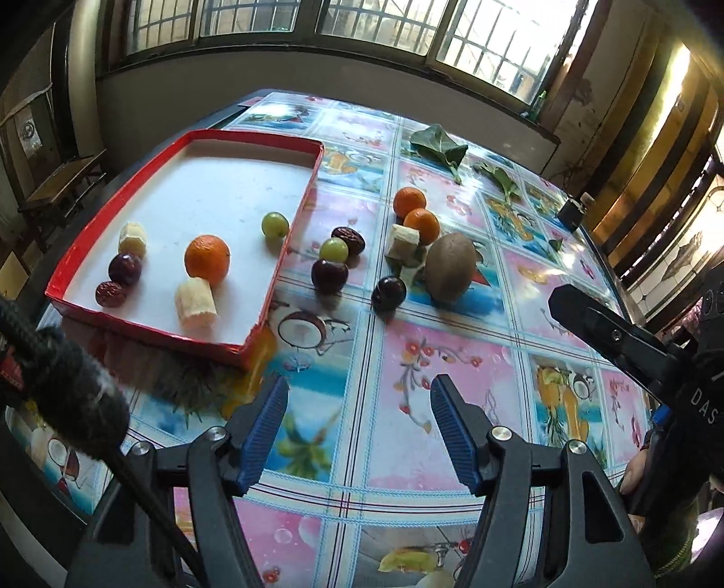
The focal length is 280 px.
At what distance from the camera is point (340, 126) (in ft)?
1.369

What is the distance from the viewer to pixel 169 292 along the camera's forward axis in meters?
0.171

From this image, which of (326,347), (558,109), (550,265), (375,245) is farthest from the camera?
(558,109)

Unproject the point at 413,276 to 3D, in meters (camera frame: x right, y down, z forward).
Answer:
(0.048, -0.026, 0.242)

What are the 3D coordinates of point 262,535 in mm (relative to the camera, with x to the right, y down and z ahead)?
(-51, 121, 103)

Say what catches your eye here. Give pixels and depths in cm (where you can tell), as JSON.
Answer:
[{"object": "red date", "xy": [109, 294]}, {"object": "kiwi", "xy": [451, 267], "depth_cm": 20.8}, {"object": "green grape", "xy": [274, 224], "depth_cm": 21.0}, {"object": "dark plum", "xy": [125, 268], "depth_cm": 15.0}]

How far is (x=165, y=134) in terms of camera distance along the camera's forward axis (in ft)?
3.463

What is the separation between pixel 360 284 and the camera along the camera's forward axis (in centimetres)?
22.2

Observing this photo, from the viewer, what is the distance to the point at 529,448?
0.065 meters

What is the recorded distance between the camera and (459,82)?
920 mm

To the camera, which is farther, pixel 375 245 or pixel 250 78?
pixel 250 78

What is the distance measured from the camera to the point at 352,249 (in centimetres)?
23.0

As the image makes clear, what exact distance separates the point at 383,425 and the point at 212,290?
149 mm

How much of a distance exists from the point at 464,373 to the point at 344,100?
1272mm

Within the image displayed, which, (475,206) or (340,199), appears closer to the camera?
(340,199)

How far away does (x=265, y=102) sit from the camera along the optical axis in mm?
427

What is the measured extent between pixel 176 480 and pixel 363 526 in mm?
108

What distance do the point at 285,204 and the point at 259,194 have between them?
32 mm
